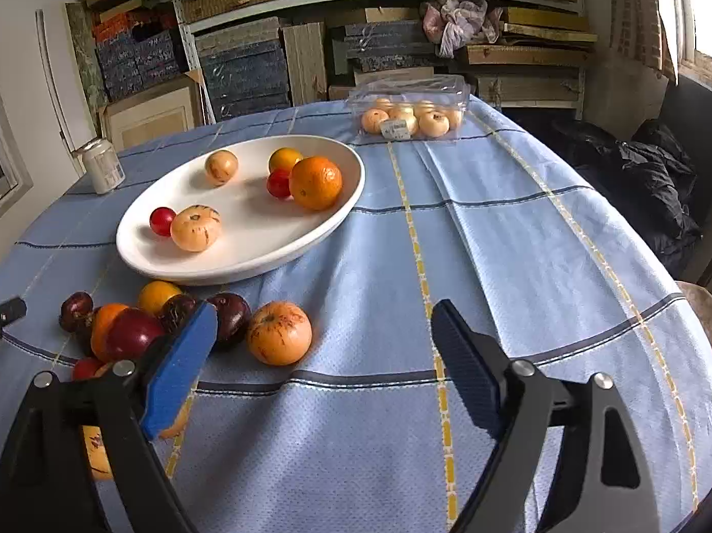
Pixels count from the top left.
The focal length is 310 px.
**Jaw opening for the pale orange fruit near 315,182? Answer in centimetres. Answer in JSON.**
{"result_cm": 4.7}

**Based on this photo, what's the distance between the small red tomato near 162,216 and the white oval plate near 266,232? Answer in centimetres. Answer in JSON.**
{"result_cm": 11.0}

